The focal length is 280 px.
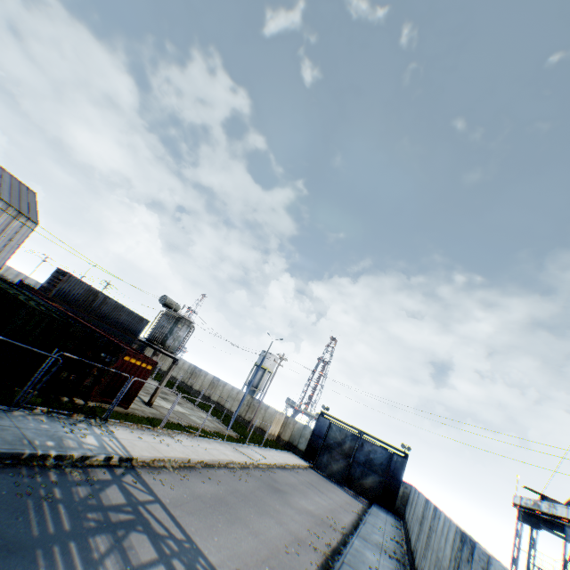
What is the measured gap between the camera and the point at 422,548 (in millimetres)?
13203

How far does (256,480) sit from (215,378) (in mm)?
25614

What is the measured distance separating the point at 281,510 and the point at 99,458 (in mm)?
9394

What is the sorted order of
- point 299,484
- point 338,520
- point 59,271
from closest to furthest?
point 338,520
point 299,484
point 59,271

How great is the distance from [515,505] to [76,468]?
122ft

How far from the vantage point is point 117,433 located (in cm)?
1238

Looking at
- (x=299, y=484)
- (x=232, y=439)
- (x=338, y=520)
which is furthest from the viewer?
(x=232, y=439)

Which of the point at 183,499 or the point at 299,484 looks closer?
the point at 183,499

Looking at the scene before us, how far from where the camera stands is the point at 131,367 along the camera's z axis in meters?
16.2

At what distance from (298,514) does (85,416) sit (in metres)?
11.7

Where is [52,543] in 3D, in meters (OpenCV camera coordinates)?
(-4.63, 5.16, 5.69)

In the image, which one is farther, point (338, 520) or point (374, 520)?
point (374, 520)

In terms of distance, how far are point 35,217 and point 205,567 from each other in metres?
58.5

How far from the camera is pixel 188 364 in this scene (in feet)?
144

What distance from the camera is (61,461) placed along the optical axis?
8523mm

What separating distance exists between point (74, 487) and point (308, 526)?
1133 centimetres

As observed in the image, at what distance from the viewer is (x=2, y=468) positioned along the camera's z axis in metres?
6.99

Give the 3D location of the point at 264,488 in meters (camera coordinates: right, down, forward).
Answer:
(-1.15, 11.72, 16.41)

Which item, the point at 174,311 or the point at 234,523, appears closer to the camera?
the point at 234,523

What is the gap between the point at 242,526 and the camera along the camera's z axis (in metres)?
10.5

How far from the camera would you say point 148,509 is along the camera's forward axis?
8469 mm

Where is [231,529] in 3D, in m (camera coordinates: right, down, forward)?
(-1.87, 8.47, 9.88)

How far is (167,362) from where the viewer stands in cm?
4544
